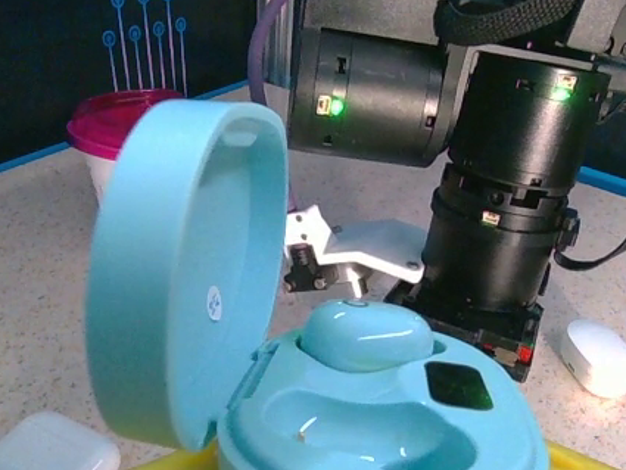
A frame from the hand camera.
camera to the lid at 168,276 distance pls The lid at 168,276 sits 58 millimeters from the camera.
camera to pixel 335,345 distance pls Pixel 335,345 sits 81 millimeters from the camera.
camera to pixel 236,352 distance pls Pixel 236,352 sits 89 millimeters from the camera.
camera to pixel 567,277 distance pls Pixel 567,277 sits 485 millimeters from the camera.
